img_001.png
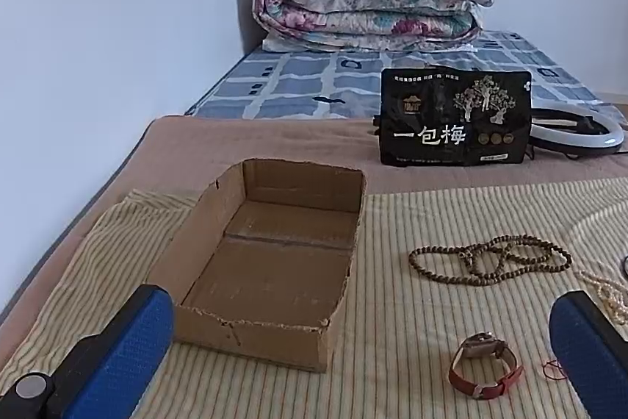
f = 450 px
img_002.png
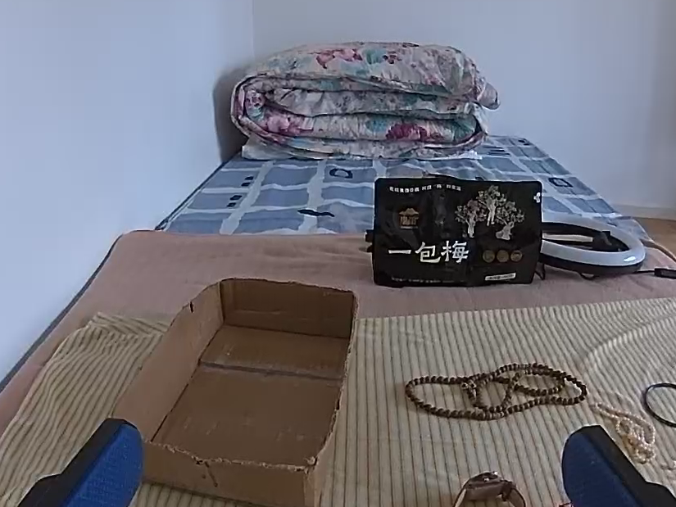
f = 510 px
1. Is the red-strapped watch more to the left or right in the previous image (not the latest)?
Right.
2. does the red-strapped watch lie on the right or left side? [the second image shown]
Right.
